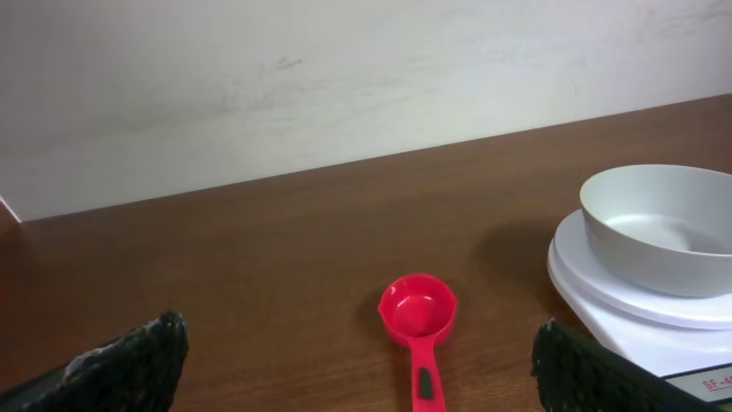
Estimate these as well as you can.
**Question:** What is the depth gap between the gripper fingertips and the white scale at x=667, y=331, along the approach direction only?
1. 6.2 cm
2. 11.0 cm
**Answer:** 2

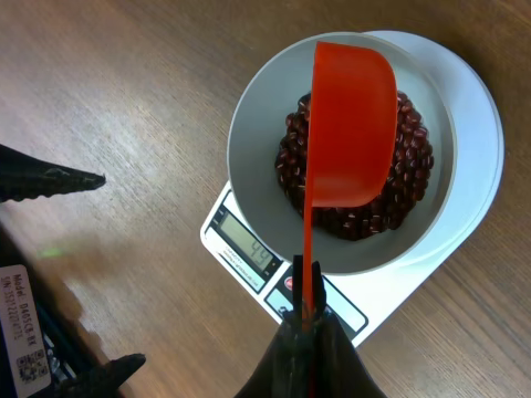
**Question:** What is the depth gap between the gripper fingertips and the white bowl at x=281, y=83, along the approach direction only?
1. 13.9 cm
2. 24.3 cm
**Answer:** 1

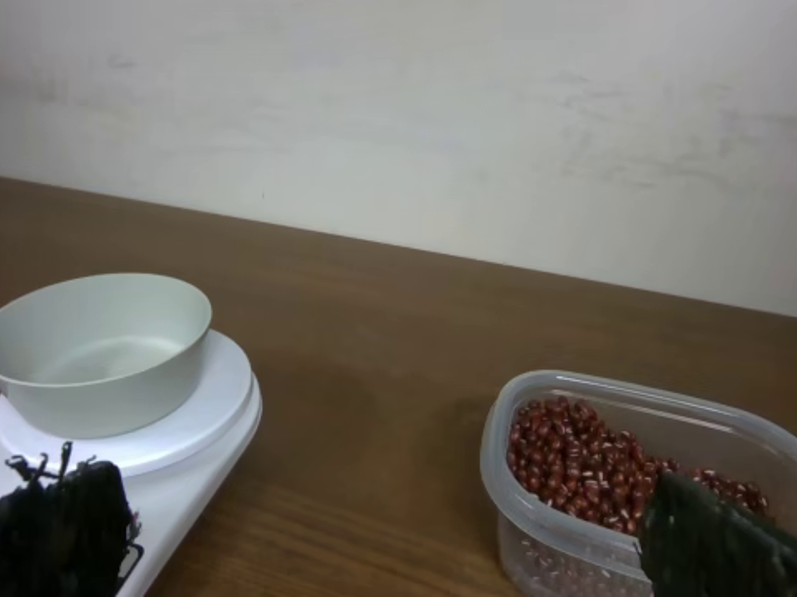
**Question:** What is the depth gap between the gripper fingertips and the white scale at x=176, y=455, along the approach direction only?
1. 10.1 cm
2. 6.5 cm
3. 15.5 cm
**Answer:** 3

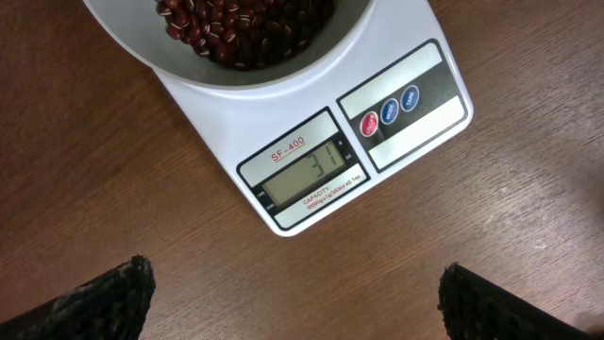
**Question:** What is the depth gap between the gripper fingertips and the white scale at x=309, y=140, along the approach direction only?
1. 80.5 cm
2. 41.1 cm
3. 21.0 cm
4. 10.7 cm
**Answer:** 4

